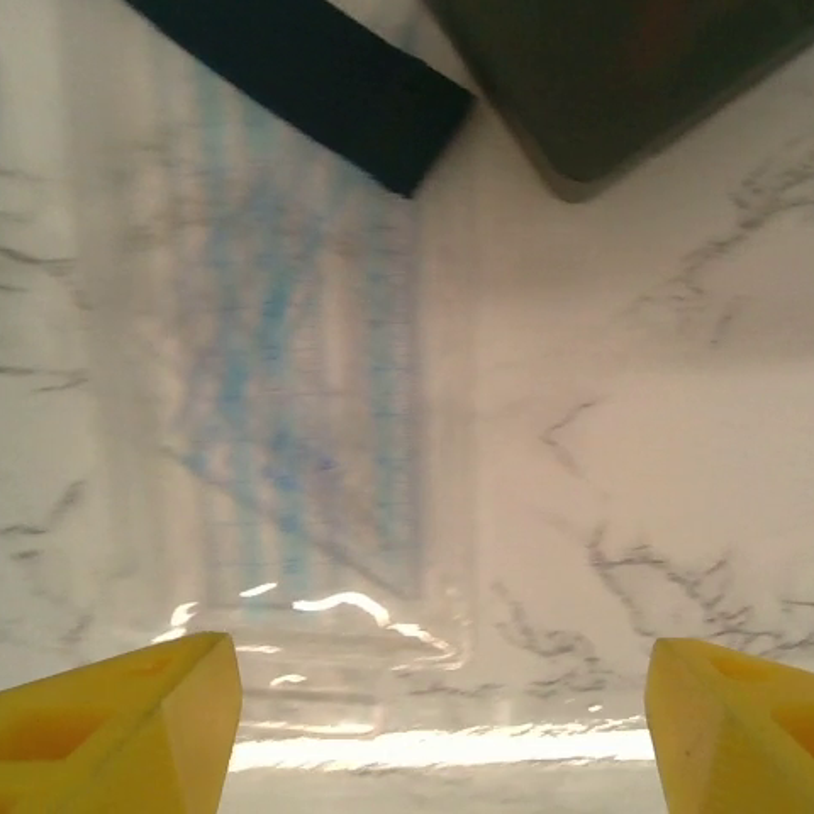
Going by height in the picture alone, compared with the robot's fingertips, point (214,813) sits lower.
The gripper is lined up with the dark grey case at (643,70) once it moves 1.3 inches to the right and 3.0 inches up.
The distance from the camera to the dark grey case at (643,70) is 4.2 inches.
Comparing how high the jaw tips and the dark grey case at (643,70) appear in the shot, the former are lower.
